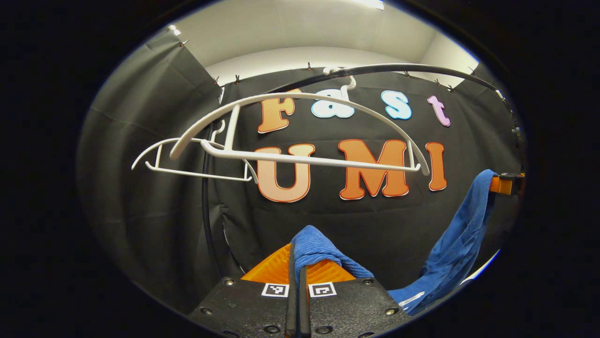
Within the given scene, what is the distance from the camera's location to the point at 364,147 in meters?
0.641

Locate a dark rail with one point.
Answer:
(399, 68)

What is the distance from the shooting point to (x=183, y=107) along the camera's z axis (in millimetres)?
526

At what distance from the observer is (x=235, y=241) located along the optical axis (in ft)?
2.410

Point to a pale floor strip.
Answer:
[482, 268]

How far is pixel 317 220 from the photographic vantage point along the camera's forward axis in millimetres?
671

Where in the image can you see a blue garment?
[457,249]

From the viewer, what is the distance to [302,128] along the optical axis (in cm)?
72.4

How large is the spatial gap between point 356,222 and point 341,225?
2.99 inches

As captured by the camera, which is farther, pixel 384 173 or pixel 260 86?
pixel 260 86

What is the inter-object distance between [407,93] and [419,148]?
43.4cm

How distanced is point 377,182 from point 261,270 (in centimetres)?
67.3

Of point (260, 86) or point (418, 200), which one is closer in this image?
point (418, 200)

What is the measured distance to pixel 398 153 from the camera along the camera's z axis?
0.600 m

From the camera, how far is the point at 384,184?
24.56 inches

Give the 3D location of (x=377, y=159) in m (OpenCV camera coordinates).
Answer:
(0.360, -0.057, 0.622)

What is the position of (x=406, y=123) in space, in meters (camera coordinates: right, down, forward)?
(0.571, -0.288, 0.615)

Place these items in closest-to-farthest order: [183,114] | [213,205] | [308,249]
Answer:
[308,249] < [183,114] < [213,205]

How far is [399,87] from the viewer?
65.7 cm

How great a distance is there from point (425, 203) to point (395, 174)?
0.913 feet
